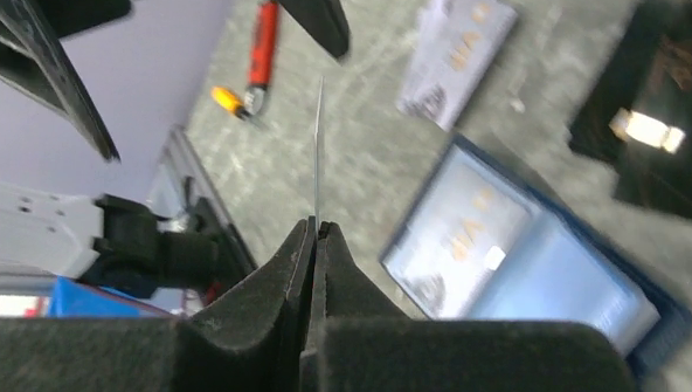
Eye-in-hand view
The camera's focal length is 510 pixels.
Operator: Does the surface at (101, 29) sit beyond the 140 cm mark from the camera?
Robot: no
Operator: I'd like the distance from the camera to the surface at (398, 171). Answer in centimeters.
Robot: The surface at (398, 171) sits about 37.7 cm away.
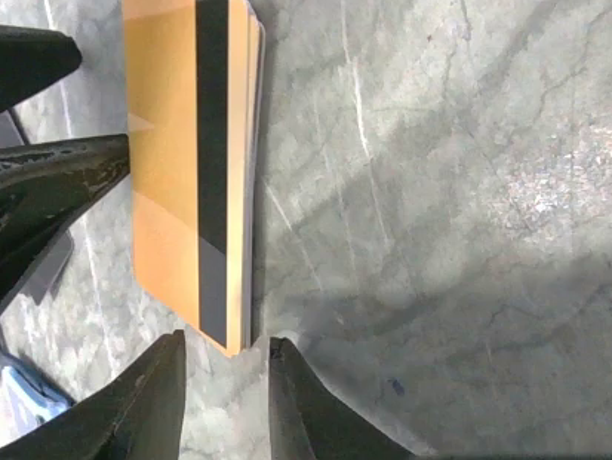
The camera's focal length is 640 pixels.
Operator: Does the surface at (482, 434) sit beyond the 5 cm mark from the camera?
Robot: yes
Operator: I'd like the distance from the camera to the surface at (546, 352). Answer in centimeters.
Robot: The surface at (546, 352) sits about 10.5 cm away.
